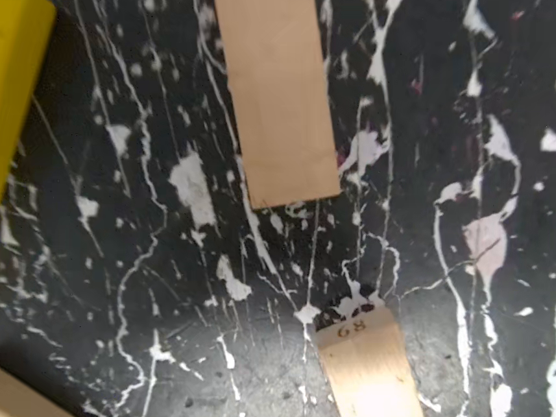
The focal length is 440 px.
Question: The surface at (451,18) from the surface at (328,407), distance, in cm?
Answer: 11.9

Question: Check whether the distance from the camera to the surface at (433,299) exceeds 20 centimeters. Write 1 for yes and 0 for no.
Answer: 0

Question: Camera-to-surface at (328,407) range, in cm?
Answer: 14.0

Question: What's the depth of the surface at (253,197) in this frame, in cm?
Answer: 11.9

